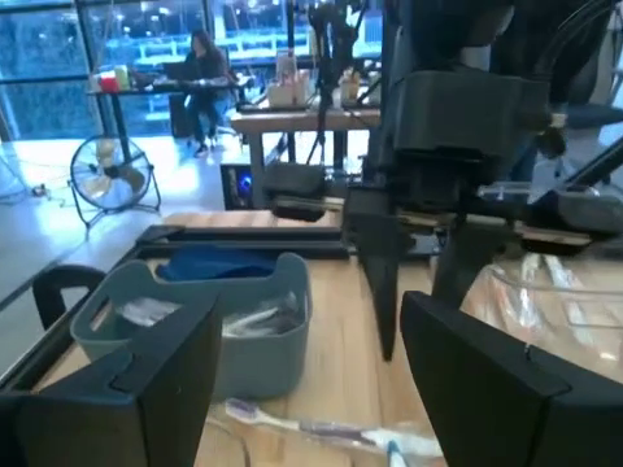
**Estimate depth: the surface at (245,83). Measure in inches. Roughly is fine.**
141 inches

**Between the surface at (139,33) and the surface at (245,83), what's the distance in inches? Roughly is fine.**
51 inches

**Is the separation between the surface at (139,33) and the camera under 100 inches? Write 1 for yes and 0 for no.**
0

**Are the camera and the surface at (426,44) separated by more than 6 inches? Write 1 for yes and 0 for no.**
1

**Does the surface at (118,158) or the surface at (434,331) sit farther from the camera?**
The surface at (118,158)

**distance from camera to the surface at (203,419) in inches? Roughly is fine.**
3 inches

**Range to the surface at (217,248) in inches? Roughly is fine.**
24 inches

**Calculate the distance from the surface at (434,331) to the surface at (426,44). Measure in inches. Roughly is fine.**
7 inches

